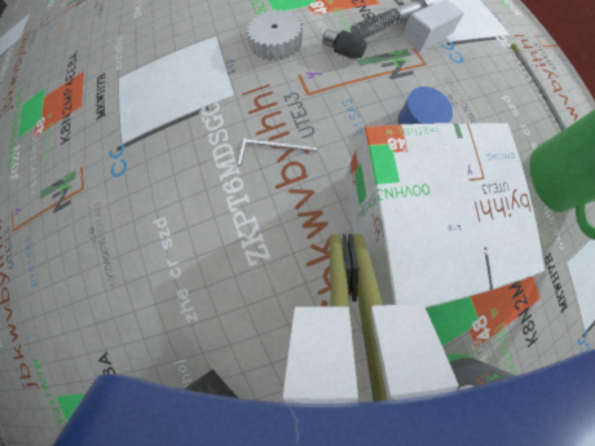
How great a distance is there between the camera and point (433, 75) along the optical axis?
0.717 ft

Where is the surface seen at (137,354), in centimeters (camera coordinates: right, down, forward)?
(-12.1, 10.0, 18.5)

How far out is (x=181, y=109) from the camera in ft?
0.714

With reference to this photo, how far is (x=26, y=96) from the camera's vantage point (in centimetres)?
23.4

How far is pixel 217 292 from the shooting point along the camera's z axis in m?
0.192

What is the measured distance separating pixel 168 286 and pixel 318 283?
10.5cm

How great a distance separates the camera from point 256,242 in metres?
0.198

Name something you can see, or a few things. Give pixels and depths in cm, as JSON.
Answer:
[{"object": "cylinder", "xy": [426, 107], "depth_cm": 18.3}, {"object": "gear", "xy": [274, 35], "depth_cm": 20.6}, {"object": "plug", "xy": [344, 43], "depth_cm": 20.4}, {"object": "hex key", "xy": [270, 144], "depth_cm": 20.6}, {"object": "bolt", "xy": [391, 16], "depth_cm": 21.1}, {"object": "block", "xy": [432, 25], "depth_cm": 19.2}]

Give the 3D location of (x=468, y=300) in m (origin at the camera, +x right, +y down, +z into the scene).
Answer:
(0.123, 0.060, 0.185)

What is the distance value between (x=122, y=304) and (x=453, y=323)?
243mm

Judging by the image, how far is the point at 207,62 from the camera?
0.740 feet

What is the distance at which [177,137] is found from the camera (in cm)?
21.3

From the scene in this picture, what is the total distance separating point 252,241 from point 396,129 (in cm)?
11.7

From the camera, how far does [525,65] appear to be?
217 mm

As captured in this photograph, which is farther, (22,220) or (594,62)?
(594,62)

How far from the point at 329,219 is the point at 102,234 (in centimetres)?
17.8

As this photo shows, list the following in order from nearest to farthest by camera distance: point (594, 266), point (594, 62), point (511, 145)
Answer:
point (511, 145), point (594, 266), point (594, 62)

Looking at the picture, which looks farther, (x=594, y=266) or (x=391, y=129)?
(x=594, y=266)
